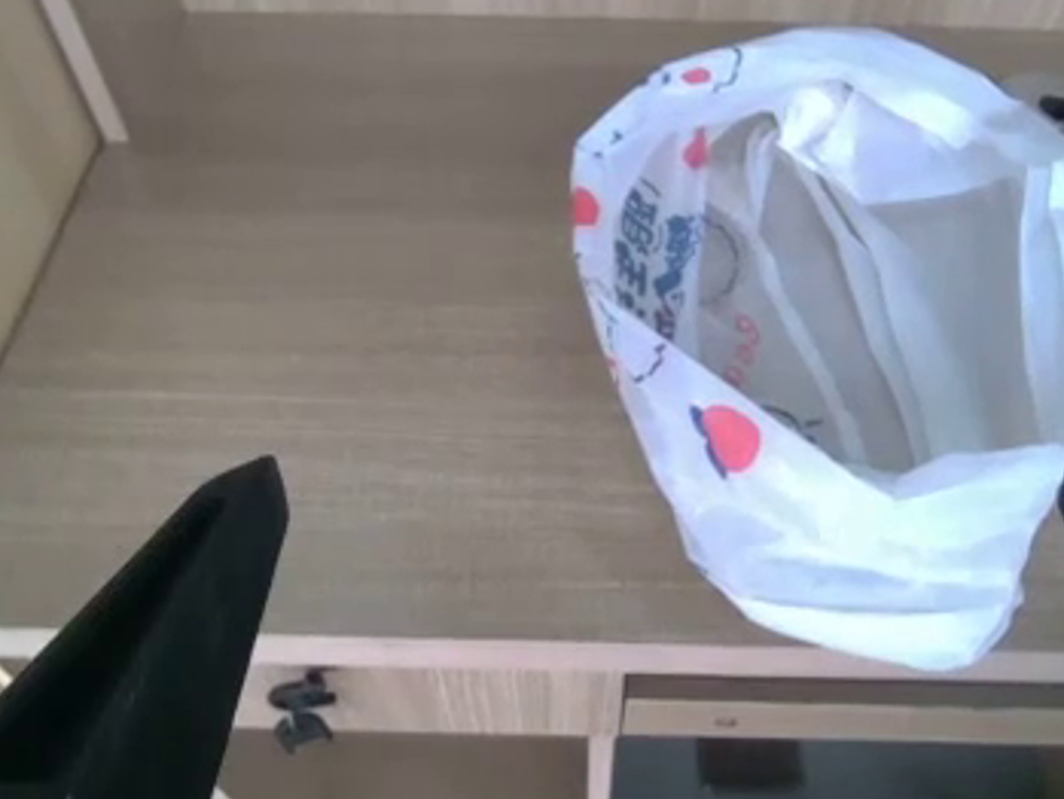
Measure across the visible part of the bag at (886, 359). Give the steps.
True span ≈ 29.4 cm
Edges: (749, 45), (1005, 632)
Span in pixels = sqrt((1005 - 749)^2 + (632 - 45)^2) = 640 px
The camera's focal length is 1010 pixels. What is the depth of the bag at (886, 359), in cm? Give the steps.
Depth = focal length * true span / span in pixels = 1010 * 29.4 / 640 = 46.4 cm
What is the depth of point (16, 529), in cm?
44.6
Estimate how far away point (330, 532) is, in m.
0.45
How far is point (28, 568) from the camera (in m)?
0.43
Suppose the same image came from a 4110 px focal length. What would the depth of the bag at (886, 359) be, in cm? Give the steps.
Depth = focal length * true span / span in pixels = 4110 * 29.4 / 640 = 188.8 cm
